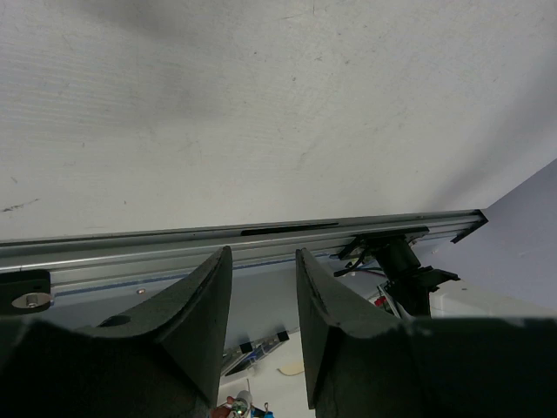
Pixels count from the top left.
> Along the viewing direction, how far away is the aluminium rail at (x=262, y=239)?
42.2 cm
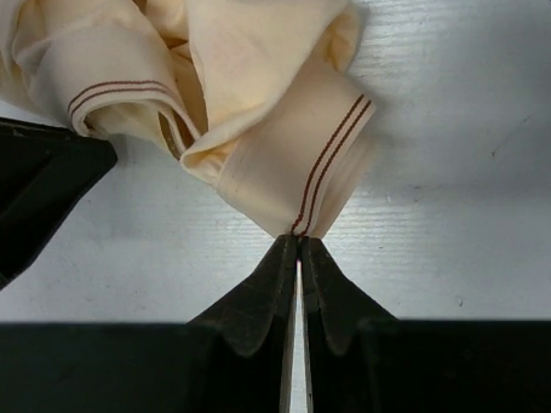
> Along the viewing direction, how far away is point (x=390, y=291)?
22.0 cm
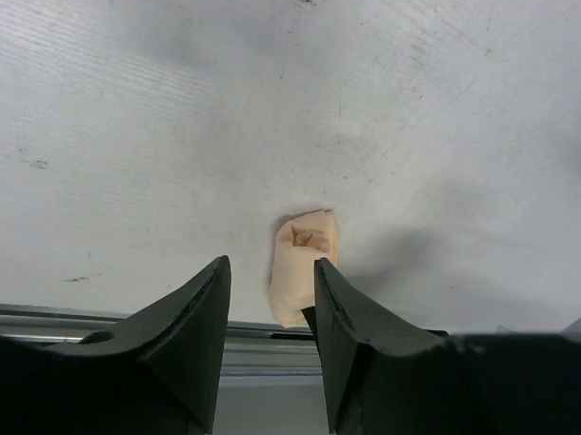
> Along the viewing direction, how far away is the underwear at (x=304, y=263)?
31.0 cm
